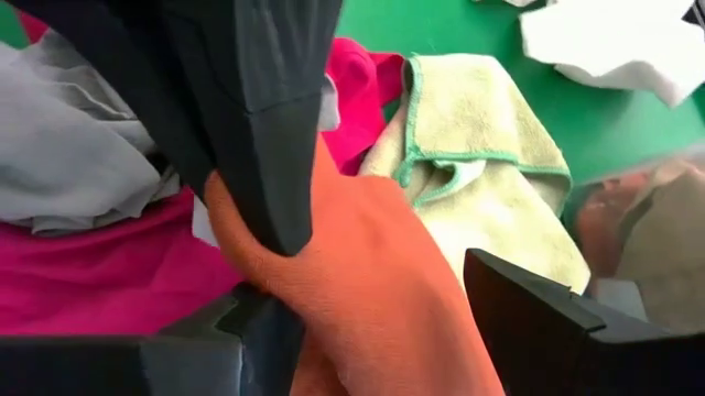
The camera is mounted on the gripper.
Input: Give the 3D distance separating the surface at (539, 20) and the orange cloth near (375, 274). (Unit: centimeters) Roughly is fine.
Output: About 31 cm
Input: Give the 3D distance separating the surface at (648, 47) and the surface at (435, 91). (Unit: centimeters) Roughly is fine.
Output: About 20 cm
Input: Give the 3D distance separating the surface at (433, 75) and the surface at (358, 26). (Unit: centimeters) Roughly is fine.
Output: About 8 cm
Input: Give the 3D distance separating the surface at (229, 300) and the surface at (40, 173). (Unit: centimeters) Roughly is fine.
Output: About 15 cm
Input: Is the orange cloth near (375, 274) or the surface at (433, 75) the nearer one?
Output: The orange cloth near (375, 274)
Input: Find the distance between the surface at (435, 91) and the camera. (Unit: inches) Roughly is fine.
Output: About 9 in
